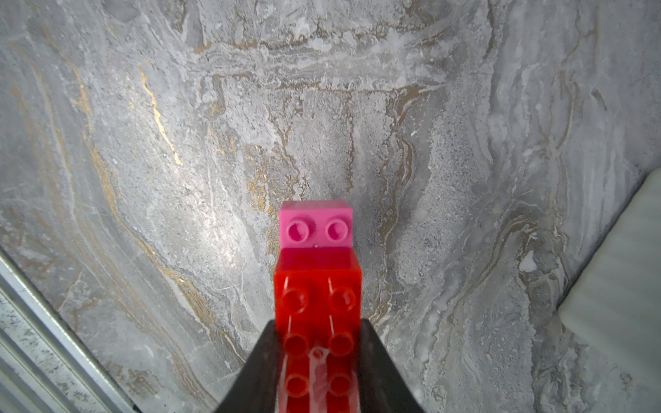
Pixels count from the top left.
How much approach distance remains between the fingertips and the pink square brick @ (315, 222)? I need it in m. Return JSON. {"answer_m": 0.016}
